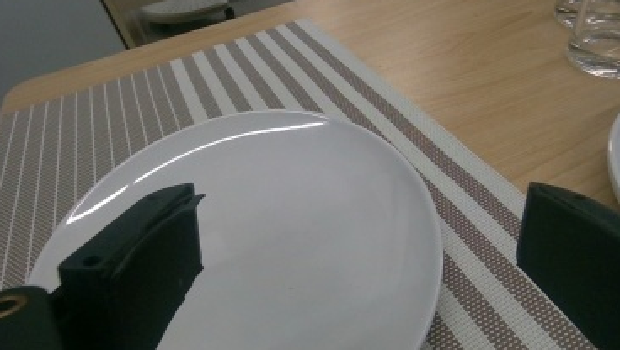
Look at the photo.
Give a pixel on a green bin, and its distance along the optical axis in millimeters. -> I'd need a view that shows the green bin, and this one doesn't.
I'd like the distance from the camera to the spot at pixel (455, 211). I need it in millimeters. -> Depth: 197 millimeters.
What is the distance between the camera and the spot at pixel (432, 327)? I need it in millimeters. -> Roughly 156 millimeters from the viewpoint.
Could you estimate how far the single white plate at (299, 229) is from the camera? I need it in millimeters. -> The camera is 196 millimeters from the single white plate at (299, 229).
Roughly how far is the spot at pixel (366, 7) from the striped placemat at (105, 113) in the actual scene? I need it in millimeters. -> It comes to 280 millimeters.
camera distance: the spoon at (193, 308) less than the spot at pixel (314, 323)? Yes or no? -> The camera can't see the spoon from here.
